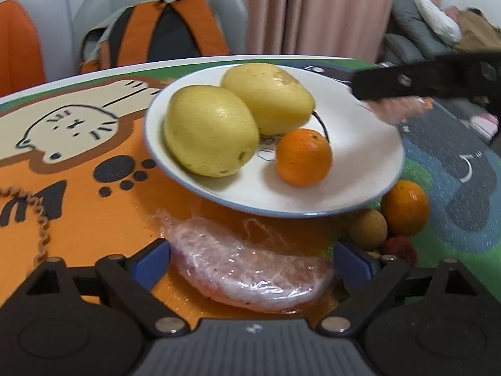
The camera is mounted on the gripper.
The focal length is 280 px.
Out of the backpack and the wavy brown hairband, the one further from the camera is the backpack.
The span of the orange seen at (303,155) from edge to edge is 4.0 centimetres.
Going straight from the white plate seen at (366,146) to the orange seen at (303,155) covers 7.8 centimetres.
